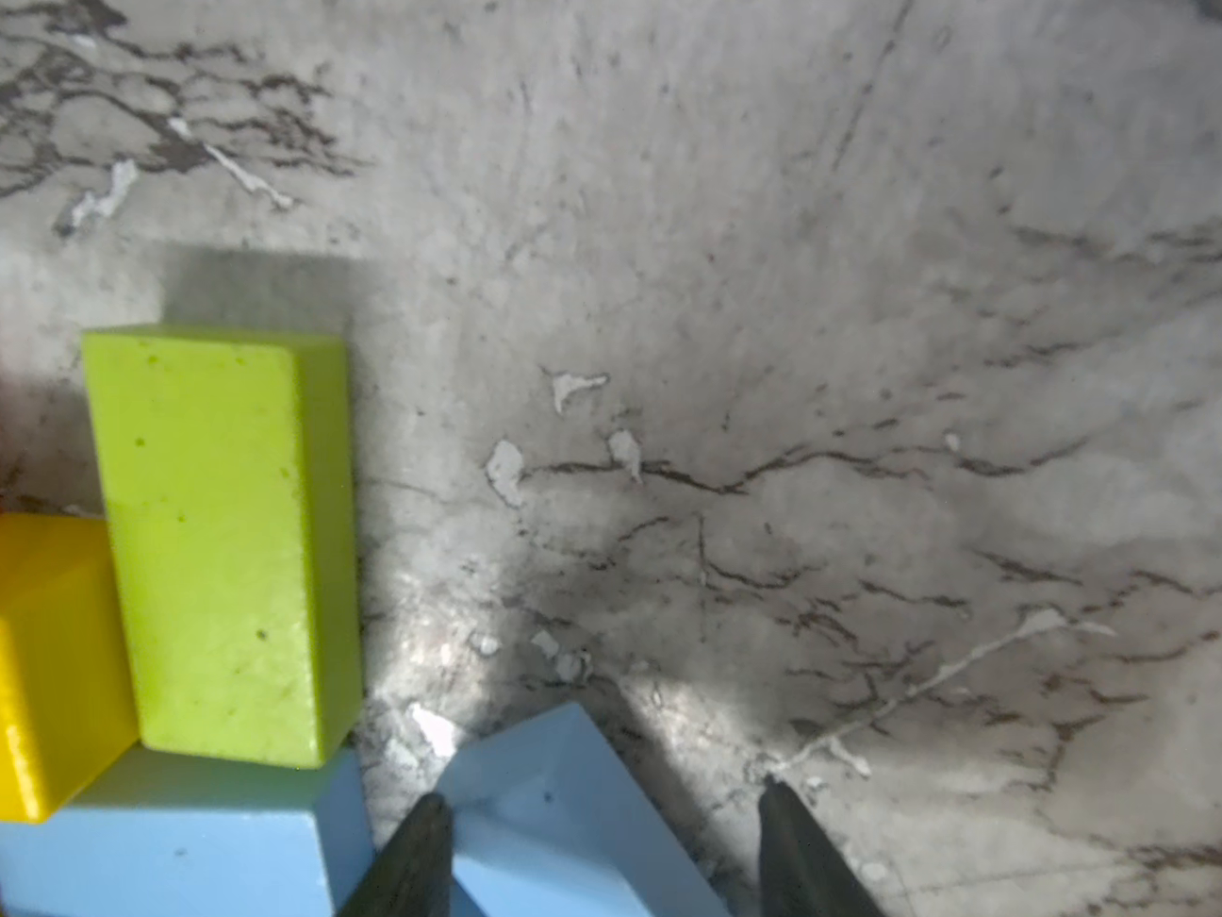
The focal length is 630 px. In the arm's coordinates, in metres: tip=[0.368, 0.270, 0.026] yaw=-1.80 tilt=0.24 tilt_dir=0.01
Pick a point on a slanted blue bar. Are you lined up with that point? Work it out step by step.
Slanted blue bar: at (587, 870)
Where the gripper would land: (613, 829)
Offset right in the image ≈ -0.003 m
Offset up in the image ≈ -0.003 m
Image right, in the arm's axes = (cos(yaw), sin(yaw)) = (cos(-1.80), sin(-1.80)) = (-0.227, -0.974)
Image up, in the arm's axes = (-sin(yaw), cos(yaw)) = (0.974, -0.227)
Move = offset right · image right + offset up · image up = -0.003 · (-0.227, -0.974) + (-0.003) · (0.974, -0.227) = (-0.002, 0.004) m
New position = tip + move = (0.368, 0.270) + (-0.002, 0.004) = (0.366, 0.274) m
Length of the move = √((-0.002)² + 0.004²) = 0.004 m
Lined up (within 0.02 m)? 0.004 < 0.02, so yes
